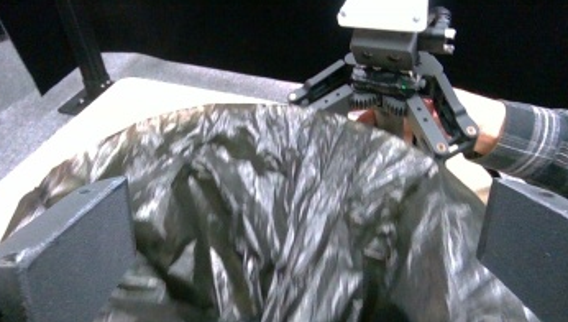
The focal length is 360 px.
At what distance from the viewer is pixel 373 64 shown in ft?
0.874

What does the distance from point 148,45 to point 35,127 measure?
61.7 centimetres

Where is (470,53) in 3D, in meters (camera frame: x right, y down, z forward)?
(0.561, -0.324, 1.087)

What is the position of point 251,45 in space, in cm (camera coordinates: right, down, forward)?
(-12.1, -43.2, 133.2)

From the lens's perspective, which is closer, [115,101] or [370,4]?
[370,4]

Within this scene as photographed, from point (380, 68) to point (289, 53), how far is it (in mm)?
1083

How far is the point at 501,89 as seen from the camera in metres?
1.131

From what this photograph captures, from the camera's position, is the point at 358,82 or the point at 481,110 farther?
the point at 481,110

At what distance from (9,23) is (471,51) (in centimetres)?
154.9

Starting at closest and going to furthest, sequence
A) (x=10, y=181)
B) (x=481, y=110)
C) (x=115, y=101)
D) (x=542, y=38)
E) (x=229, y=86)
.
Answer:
(x=481, y=110) → (x=10, y=181) → (x=115, y=101) → (x=542, y=38) → (x=229, y=86)

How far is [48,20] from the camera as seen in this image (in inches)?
52.60

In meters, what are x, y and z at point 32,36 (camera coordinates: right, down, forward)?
(-0.948, -0.466, 1.308)

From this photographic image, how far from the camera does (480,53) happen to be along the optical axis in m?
1.079

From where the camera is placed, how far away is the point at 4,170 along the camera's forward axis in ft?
4.339

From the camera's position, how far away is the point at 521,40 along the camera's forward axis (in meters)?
1.020

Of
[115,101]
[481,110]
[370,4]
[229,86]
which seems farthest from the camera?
[229,86]

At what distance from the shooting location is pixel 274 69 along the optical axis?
1.367m

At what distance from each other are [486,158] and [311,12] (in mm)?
959

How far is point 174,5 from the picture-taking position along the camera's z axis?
1.326 metres

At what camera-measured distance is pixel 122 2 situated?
1.377 metres

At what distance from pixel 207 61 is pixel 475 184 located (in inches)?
47.95

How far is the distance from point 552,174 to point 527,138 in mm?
45

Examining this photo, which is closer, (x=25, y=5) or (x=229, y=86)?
(x=25, y=5)
